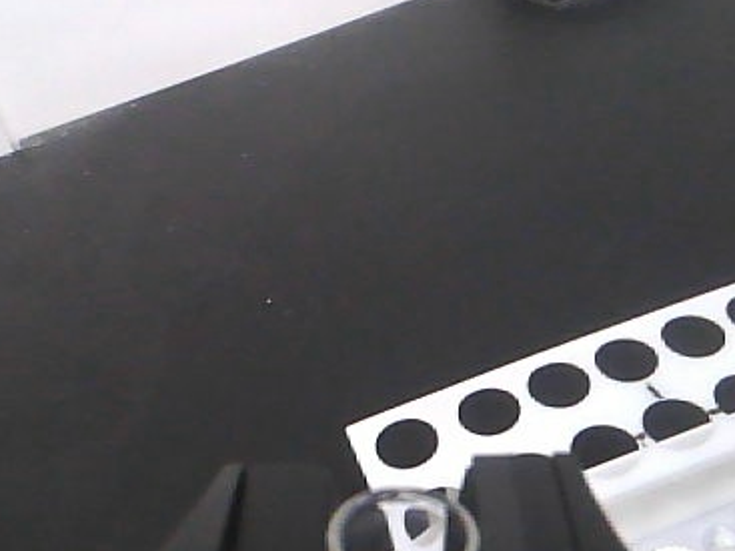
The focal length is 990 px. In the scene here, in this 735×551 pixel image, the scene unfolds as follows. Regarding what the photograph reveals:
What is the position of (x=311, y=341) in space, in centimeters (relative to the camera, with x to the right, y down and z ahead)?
(-3.0, 3.6, 53.8)

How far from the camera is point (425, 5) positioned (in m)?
0.82

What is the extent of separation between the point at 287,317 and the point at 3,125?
1.011 feet

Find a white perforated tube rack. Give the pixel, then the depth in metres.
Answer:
[677, 429], 0.349 metres

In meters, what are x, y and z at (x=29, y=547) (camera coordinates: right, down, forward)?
(-0.156, 0.126, 0.462)

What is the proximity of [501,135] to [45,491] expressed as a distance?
36.4 centimetres

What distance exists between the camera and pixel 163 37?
0.75 meters

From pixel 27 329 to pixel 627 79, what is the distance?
0.43 metres

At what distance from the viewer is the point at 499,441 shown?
34.5 cm

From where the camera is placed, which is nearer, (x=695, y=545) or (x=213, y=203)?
(x=695, y=545)

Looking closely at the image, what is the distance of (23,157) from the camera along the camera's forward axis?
2.378ft

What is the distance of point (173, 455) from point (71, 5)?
0.37 meters

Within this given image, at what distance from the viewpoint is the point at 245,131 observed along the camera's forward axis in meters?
0.71

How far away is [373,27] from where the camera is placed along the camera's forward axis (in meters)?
0.80

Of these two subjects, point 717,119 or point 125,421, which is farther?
point 717,119

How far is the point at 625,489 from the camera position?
1.065 ft

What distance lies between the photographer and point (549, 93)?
69.4 centimetres

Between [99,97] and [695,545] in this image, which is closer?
[695,545]
